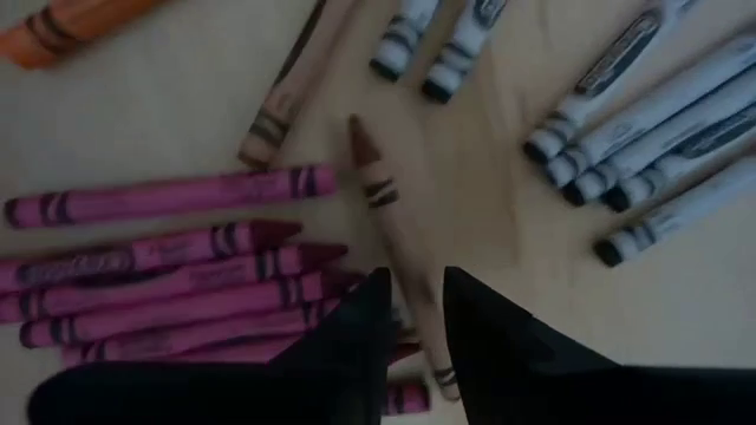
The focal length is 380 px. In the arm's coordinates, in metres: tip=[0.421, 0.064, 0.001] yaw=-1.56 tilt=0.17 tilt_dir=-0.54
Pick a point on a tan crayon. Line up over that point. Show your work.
Tan crayon: pixel (396, 230)
Spot straight below the gripper: (415, 271)
Offset right in the picture ≈ -0.006 m
Offset up in the picture ≈ 0.012 m
Picture right, in the arm's axes = (cos(yaw), sin(yaw)) = (cos(-1.56), sin(-1.56)) = (0.011, -1.000)
Picture up, in the arm's axes = (-sin(yaw), cos(yaw)) = (1.000, 0.011)
Move = offset right * picture right + offset up * picture up = -0.006 * (0.011, -1.000) + 0.012 * (1.000, 0.011) = (0.012, 0.006) m
Goal = tip + move = (0.421, 0.064) + (0.012, 0.006) = (0.433, 0.070) m
Distance to move = sqrt(0.012^2 + 0.006^2) = 0.013 m
Lined up to begin with (within 0.02 m)? 0.013 < 0.02, so yes
